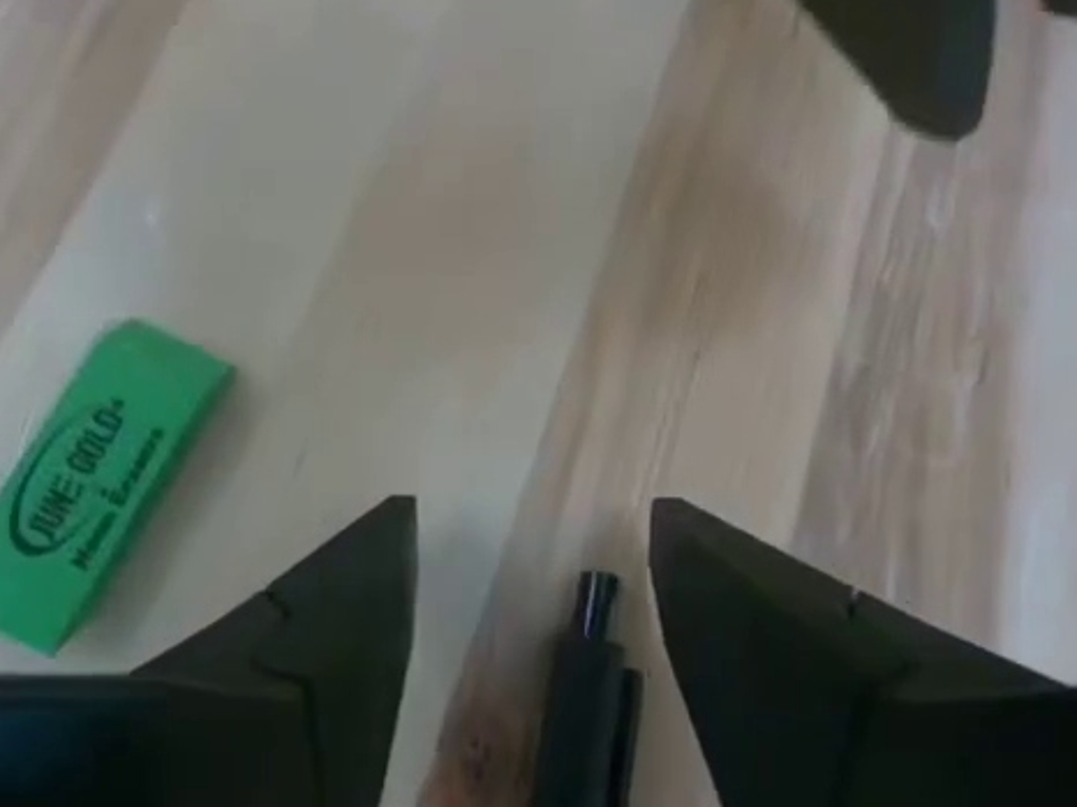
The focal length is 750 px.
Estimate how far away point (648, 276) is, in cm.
13.2
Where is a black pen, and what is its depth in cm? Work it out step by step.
Pixel: (592, 699)
Opposite edges: (549, 687), (639, 697)
Apparent size = √((639 − 549)² + (697 − 687)²) = 91 px
Actual size ≈ 1.3 cm
Distance from the camera = focal length × actual size / apparent size = 750 × 1.3 / 91 = 10.7 cm
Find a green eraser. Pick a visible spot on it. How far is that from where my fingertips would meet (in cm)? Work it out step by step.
Where the fingertips would meet: pixel (537, 523), depth ≈ 10.9 cm
Green eraser: pixel (63, 519), depth ≈ 10.7 cm
Forward = object depth − fingertip depth = 10.7 − 10.9 = -0.2 cm
Right of the fingertips ≈ -6.8 cm
Down from the fingertips ≈ -0.1 cm
Distance = √(forward² + right² + down²) = √((-0.2)² + (-6.8)² + (-0.1)²) = 6.8 cm
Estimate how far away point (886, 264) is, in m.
0.14
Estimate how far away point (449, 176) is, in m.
0.14
